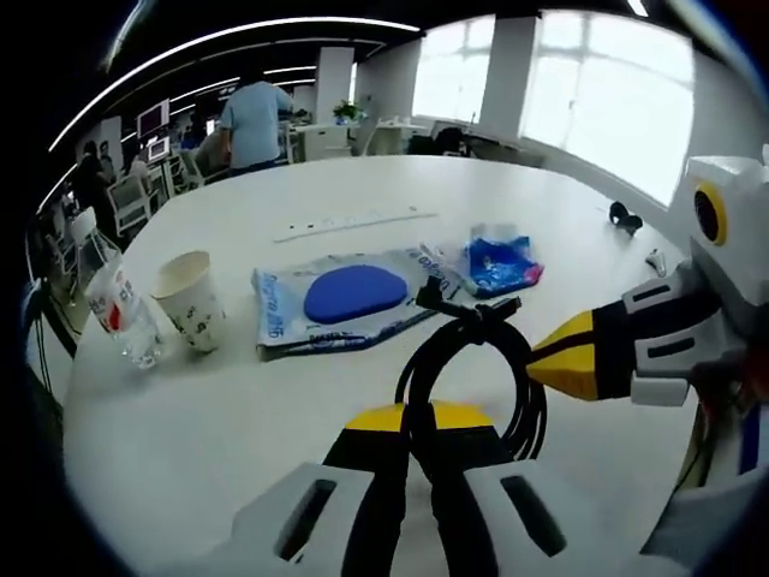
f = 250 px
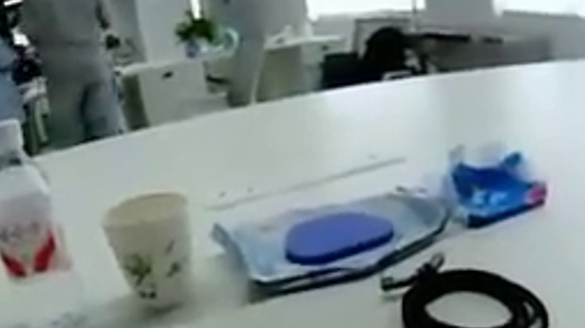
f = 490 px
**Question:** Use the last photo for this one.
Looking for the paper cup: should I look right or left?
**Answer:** left

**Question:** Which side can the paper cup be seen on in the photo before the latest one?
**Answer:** left

